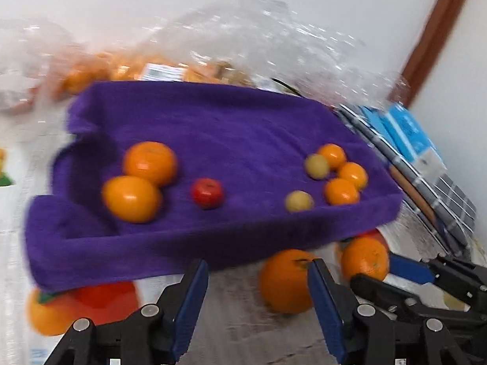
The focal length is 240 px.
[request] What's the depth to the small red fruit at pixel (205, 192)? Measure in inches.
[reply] The depth is 6.9 inches.
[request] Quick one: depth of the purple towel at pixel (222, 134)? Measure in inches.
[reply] It's roughly 10.3 inches from the lens.
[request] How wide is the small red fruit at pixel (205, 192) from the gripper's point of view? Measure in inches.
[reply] The small red fruit at pixel (205, 192): about 1.0 inches.
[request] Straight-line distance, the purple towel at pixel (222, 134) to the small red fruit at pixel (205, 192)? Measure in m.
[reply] Approximately 0.110 metres.
